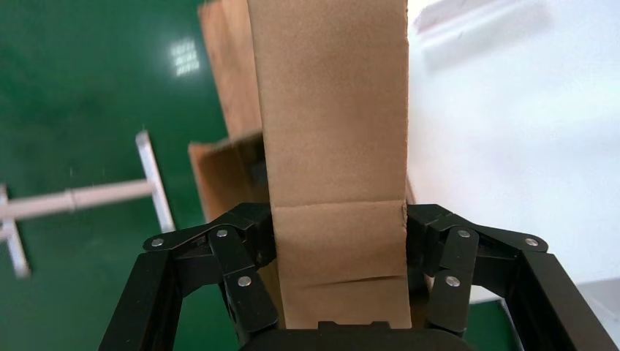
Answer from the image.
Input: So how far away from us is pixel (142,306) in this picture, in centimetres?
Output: 8.5 centimetres
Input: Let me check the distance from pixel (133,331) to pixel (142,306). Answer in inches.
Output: 0.3 inches
